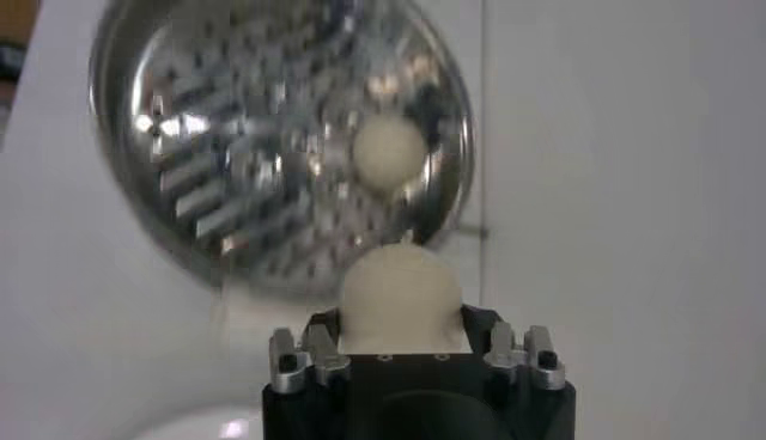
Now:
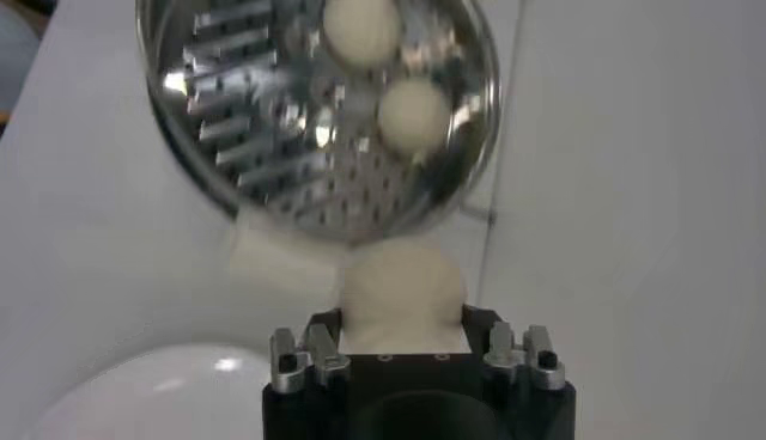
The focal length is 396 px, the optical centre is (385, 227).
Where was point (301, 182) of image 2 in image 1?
[284, 237]
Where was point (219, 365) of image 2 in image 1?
[226, 430]
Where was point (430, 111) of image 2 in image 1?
[405, 143]
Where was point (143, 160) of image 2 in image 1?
[125, 233]
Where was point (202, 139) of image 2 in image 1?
[179, 216]
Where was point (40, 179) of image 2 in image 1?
[22, 269]
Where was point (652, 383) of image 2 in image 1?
[669, 389]
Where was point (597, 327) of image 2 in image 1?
[605, 335]
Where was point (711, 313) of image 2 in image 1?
[716, 312]
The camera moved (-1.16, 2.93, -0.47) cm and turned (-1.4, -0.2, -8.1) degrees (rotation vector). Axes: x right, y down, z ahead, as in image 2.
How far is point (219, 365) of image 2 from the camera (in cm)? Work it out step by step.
Match in image 1: (226, 430)
Lens distortion: small
Corrected for the turn = (226, 430) rotated by (1.4, 0.2, 8.1) degrees = (203, 394)
Parallax in y = 394 - 365 = 29 px
Pixels from centre = 394 - 227 = 167 px
Depth = (focal length × move down - pixels from centre × move ahead) / parallax = (396 × 2.93 - 167 × (-0.47)) / 29 = (1160.28 - (-78.49)) / 29 = 1238.77 / 29 = 42.7 cm
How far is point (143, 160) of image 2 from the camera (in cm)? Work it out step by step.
Match in image 1: (125, 233)
Lens distortion: small
Corrected for the turn = (125, 233) rotated by (1.4, 0.2, 8.1) degrees = (129, 187)
Parallax in y = 187 - 160 = 27 px
Pixels from centre = 187 - 227 = -40 px
Depth = (focal length × move down - pixels from centre × move ahead) / parallax = (396 × 2.93 - (-40) × (-0.47)) / 27 = (1160.28 - 18.8) / 27 = 1141.48 / 27 = 42.3 cm
